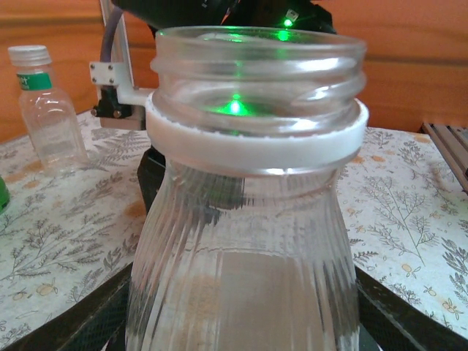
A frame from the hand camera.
Prompt: To find the small bottle @ (47, 110) in a copy of this photo flipped top-to-bottom, should you look on the right or left?
Response: left

Prompt: To tow the white cap @ (26, 55) further from the centre of the photo, which side of it should the rope be tied to, left or right?
Response: left

Prompt: If a left-to-right scan line sweeps across the photo, does it pass the gripper after or before the green bottle @ (4, 191)?
Response: after

Prompt: If only the right half of the picture were kept, would the white cap @ (26, 55) be cropped out?
Response: yes

